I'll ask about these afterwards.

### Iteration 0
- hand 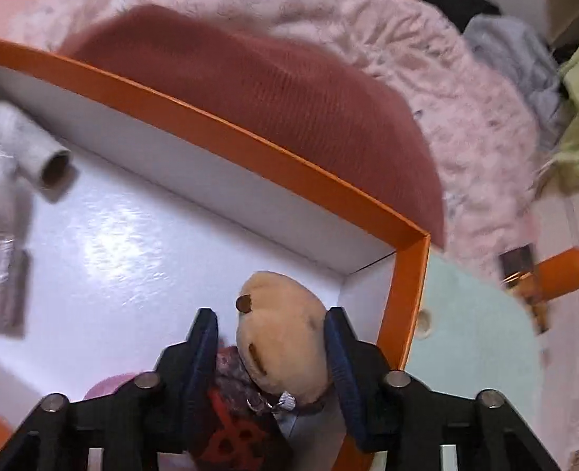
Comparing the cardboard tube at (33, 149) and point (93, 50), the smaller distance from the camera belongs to the cardboard tube at (33, 149).
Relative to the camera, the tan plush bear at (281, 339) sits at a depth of 0.107 m.
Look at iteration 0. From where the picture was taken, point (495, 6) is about 0.682 m away.
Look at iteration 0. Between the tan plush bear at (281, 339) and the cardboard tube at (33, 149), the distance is 0.142 m.

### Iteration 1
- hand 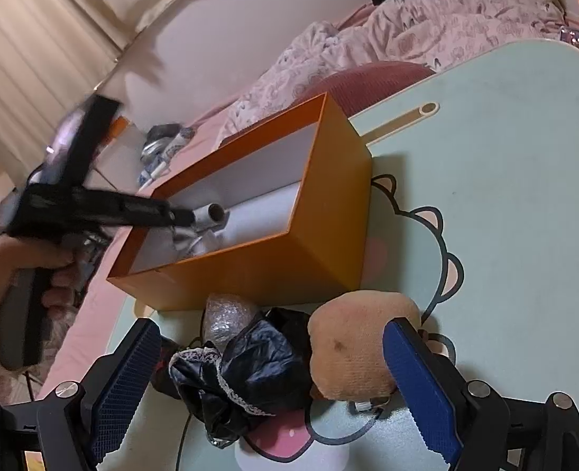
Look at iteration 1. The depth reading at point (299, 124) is 0.245 m.

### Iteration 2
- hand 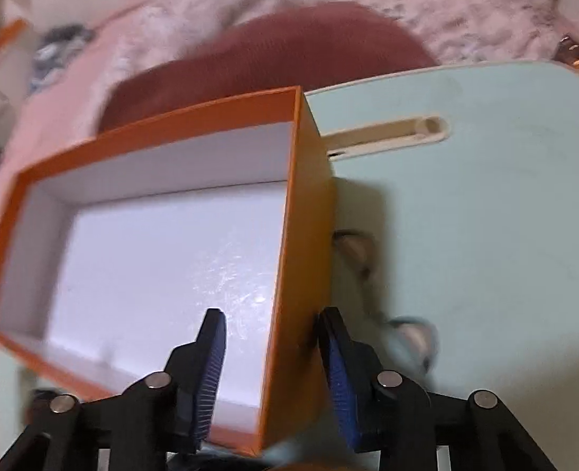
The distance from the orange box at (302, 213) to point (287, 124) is 0.050 m.

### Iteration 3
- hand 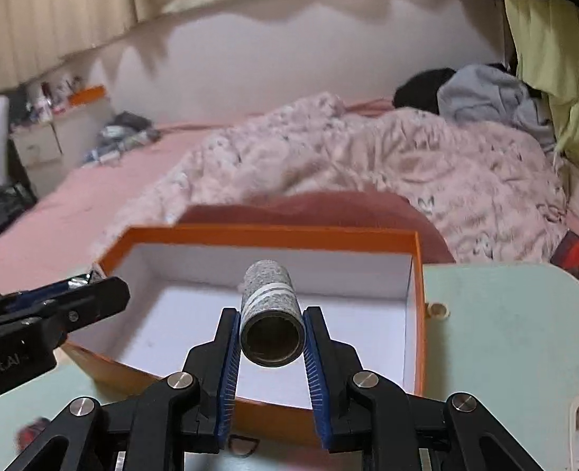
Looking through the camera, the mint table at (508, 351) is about 0.186 m away.
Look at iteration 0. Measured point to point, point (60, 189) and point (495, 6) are 1.186 m apart.
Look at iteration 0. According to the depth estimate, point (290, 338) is 0.107 m from the camera.
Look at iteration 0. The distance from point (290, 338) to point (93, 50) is 0.197 m.
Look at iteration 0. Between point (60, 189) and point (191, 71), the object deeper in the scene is point (191, 71).
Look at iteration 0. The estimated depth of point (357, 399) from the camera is 0.075 m.
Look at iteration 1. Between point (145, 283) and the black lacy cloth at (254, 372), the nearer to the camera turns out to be the black lacy cloth at (254, 372).
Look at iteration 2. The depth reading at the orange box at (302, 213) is 0.118 m.
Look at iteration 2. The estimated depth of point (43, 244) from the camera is 0.221 m.
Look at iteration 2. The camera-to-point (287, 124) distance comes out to 0.143 m.
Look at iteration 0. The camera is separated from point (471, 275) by 0.209 m.
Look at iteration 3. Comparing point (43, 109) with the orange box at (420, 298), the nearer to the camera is the orange box at (420, 298).
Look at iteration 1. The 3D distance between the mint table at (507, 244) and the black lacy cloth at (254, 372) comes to 0.145 m.
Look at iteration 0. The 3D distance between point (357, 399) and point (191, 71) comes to 0.180 m.
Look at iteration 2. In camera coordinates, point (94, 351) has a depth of 0.181 m.
